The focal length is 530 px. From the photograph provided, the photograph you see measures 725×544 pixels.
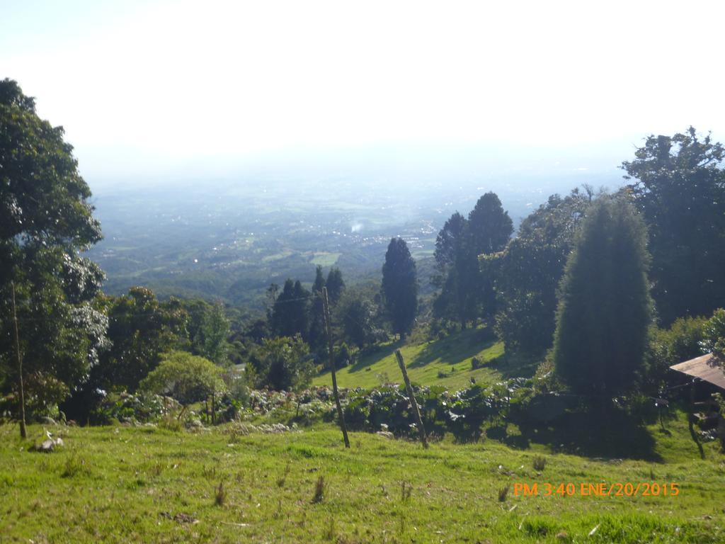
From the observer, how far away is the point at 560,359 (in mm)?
17672

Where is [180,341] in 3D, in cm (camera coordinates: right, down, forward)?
(-836, 320, 2442)

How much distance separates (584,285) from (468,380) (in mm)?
9829

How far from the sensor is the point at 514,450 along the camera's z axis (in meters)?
13.5

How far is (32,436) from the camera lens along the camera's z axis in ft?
35.4

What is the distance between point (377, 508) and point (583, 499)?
11.3ft

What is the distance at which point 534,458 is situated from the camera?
11.5 metres

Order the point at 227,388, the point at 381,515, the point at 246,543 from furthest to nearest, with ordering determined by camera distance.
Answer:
the point at 227,388
the point at 381,515
the point at 246,543

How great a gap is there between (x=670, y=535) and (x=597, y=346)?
11.7m

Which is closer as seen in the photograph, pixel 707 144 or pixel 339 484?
pixel 339 484

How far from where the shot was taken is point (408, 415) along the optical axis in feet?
55.1

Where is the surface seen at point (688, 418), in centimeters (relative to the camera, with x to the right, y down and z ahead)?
(937, 422, 1530)

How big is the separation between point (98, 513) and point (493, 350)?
2933 cm

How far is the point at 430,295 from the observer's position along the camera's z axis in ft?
251

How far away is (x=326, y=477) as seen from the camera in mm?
9250

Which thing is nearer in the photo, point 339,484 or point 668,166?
point 339,484

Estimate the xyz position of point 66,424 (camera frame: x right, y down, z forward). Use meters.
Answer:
(-7.38, 3.80, 13.26)

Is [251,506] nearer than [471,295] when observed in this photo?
Yes

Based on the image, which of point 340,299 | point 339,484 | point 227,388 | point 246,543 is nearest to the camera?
point 246,543

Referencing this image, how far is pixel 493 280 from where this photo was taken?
37.0 metres

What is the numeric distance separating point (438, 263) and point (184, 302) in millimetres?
27402

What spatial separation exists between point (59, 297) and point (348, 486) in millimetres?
9609

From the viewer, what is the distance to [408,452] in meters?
11.8
